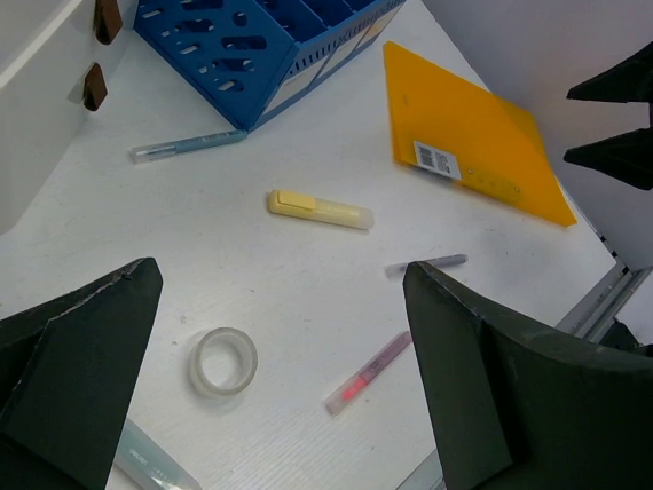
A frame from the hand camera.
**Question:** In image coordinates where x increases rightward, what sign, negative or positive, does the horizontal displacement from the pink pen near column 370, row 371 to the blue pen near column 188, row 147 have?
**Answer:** Negative.

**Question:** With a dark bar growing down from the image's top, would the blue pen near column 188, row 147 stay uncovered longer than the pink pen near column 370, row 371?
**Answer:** No.

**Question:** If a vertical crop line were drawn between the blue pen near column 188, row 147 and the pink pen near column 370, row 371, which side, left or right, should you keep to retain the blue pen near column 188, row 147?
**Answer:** Left.

